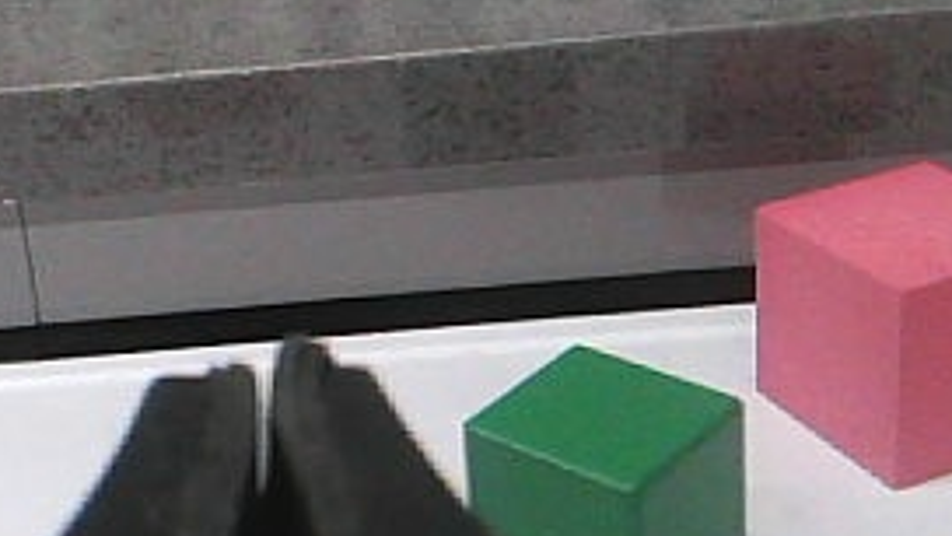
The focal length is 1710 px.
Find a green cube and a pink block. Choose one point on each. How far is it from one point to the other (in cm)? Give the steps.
Green cube: at (600, 460), depth ≈ 39.6 cm
Pink block: at (922, 303), depth ≈ 43.9 cm
Offset across the image ≈ 9.5 cm
Depth offset = 43.9 - 39.6 = 4.3 cm
Distance = √(offset across the image² + depth offset²) = √(9.5² + 4.3²) = 10.4 cm
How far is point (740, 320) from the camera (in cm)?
54.8
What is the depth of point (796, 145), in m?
0.538
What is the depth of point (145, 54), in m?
0.554
